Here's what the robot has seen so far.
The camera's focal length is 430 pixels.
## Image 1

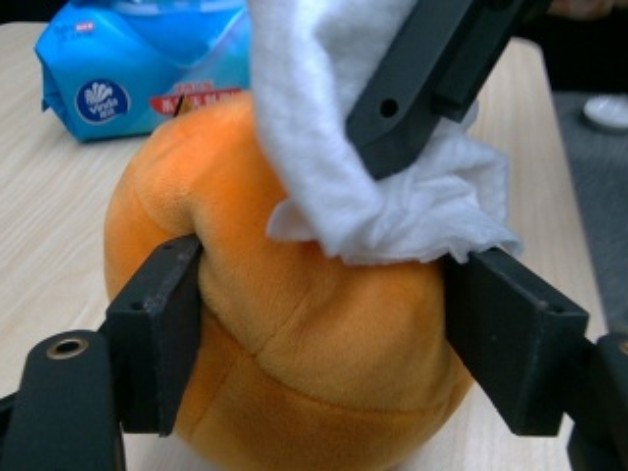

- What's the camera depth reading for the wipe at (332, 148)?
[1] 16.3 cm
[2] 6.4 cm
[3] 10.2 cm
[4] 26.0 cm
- [2] 6.4 cm
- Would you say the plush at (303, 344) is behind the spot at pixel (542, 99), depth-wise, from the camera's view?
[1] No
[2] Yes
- [1] No
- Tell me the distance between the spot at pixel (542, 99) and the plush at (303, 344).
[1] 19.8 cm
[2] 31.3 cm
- [2] 31.3 cm
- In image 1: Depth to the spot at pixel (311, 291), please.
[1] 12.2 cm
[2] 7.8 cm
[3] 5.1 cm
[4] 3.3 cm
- [2] 7.8 cm
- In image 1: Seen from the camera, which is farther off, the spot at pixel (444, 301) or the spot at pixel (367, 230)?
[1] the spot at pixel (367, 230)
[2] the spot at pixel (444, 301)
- [2] the spot at pixel (444, 301)
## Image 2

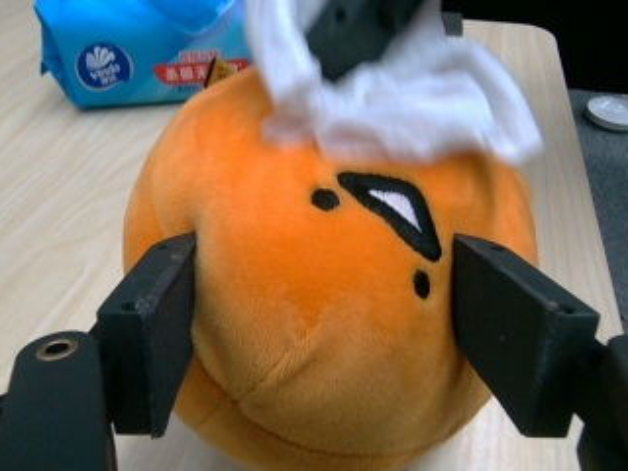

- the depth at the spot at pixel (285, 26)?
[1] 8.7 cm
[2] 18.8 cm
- [1] 8.7 cm
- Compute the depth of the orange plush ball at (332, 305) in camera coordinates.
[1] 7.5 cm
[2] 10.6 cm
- [1] 7.5 cm
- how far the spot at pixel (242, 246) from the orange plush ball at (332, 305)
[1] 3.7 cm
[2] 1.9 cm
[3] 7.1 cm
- [2] 1.9 cm
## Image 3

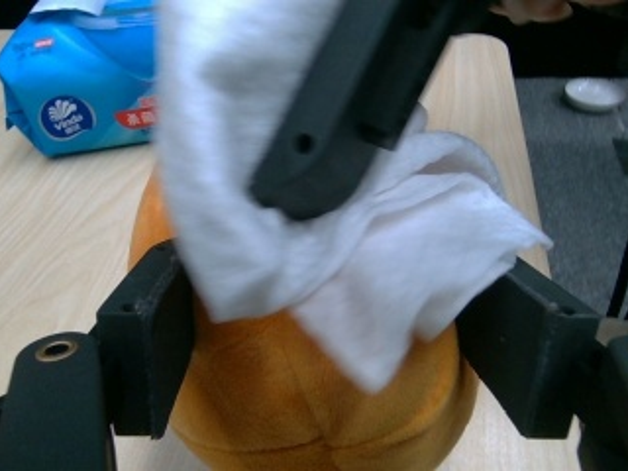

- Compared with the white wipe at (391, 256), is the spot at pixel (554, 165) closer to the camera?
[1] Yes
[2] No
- [2] No
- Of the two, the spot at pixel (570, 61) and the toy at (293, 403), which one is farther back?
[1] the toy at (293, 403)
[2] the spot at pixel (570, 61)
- [2] the spot at pixel (570, 61)
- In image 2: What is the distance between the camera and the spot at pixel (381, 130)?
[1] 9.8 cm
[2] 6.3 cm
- [1] 9.8 cm
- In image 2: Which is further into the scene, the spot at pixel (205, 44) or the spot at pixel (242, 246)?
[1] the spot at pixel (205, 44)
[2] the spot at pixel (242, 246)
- [1] the spot at pixel (205, 44)
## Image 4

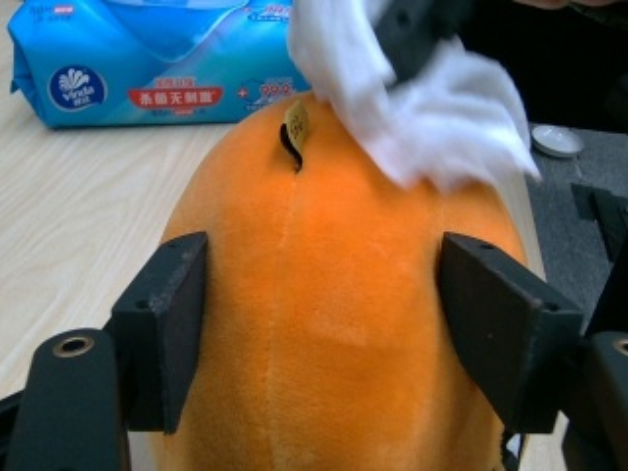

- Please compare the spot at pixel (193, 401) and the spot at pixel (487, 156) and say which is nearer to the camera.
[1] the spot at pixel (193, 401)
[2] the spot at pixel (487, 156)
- [1] the spot at pixel (193, 401)
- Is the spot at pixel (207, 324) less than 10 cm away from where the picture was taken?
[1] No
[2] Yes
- [2] Yes
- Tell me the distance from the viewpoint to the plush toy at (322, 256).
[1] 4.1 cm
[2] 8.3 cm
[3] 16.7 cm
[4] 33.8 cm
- [2] 8.3 cm
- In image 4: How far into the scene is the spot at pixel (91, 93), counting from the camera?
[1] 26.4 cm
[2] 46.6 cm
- [1] 26.4 cm
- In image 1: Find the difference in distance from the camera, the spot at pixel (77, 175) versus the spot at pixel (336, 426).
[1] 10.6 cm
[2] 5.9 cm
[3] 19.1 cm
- [3] 19.1 cm
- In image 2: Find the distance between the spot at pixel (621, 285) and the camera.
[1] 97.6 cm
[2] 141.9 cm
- [1] 97.6 cm
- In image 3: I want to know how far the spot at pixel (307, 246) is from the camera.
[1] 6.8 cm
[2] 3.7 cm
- [1] 6.8 cm
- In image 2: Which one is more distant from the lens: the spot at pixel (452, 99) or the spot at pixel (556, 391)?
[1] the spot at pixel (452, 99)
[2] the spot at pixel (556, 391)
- [1] the spot at pixel (452, 99)
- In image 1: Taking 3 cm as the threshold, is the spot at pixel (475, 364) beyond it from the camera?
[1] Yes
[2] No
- [1] Yes
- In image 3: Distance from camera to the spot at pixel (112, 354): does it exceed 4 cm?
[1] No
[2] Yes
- [2] Yes
